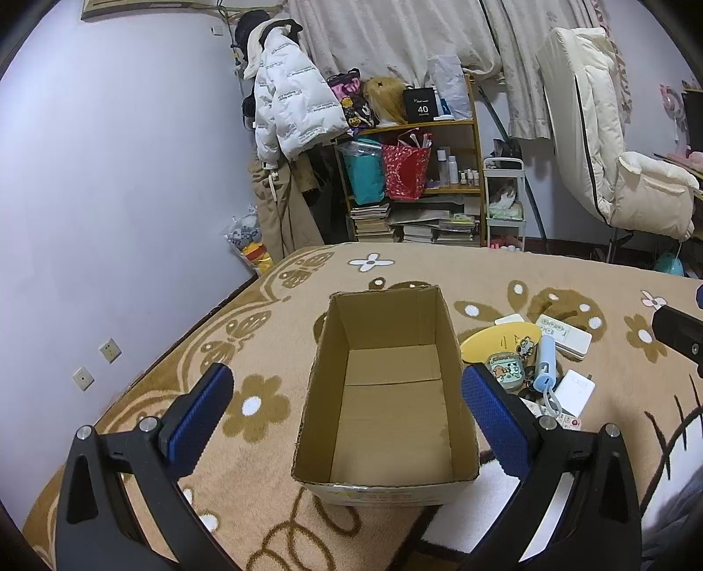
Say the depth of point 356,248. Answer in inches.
29.6 inches
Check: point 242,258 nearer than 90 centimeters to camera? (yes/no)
no
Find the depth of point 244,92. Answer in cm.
128.4 centimeters
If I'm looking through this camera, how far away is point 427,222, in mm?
1282 millimeters
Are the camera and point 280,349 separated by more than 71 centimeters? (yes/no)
no
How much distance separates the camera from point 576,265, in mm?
470 millimeters
